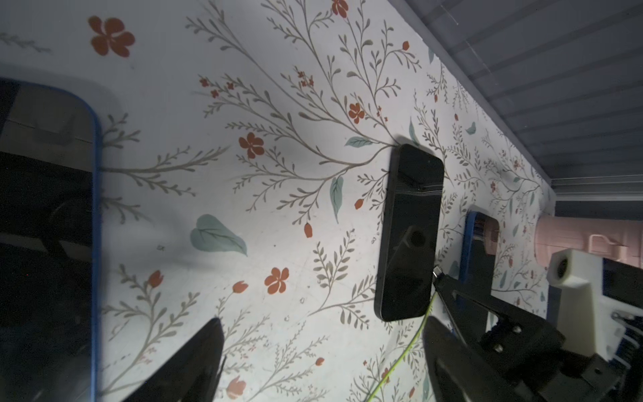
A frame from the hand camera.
When you look at this photo, can you tell me which of the two, the spot at (200,31) or the spot at (419,116), is positioned farther away from the camera that took it?
a. the spot at (419,116)
b. the spot at (200,31)
-> a. the spot at (419,116)
How far is the spot at (274,248) from where the picture was taken?
a. 10 inches
b. 6 inches
-> b. 6 inches
What's the camera depth reading for the spot at (235,364)?
a. 5 inches
b. 11 inches
c. 2 inches
d. 23 inches
-> a. 5 inches
dist the spot at (160,191) to the spot at (200,31)?
a. 13 inches
b. 7 inches
c. 3 inches
-> c. 3 inches
In this photo, does the spot at (489,252) lie less than 8.6 inches from the point the shot was taken from?
a. No
b. Yes
-> a. No
Which of these is closer to the viewer: the spot at (417,19) or the spot at (160,191)?
a. the spot at (417,19)
b. the spot at (160,191)
-> b. the spot at (160,191)
Calculate the distance from the spot at (274,248) to the spot at (419,116).
a. 7 inches
b. 5 inches
c. 4 inches
-> a. 7 inches
